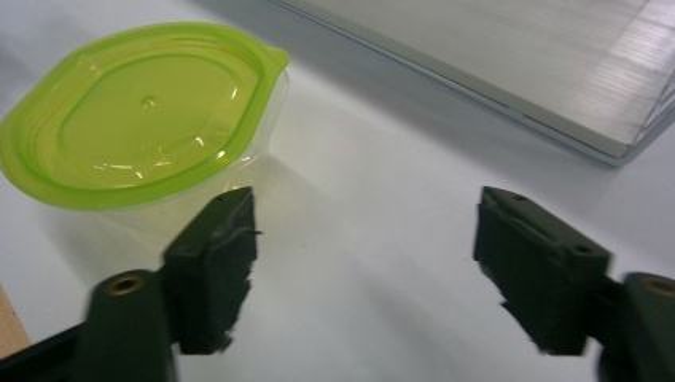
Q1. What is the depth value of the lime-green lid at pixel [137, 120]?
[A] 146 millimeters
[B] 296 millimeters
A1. A

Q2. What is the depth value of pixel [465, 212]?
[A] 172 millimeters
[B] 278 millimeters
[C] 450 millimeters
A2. A

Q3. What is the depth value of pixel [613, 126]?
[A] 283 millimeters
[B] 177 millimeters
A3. B

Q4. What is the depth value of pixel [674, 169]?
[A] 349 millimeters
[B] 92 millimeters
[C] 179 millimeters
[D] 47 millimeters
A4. C

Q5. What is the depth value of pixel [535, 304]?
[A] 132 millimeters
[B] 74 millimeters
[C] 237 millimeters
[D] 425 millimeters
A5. B

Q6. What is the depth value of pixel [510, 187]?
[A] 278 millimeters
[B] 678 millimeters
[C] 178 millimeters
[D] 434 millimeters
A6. C

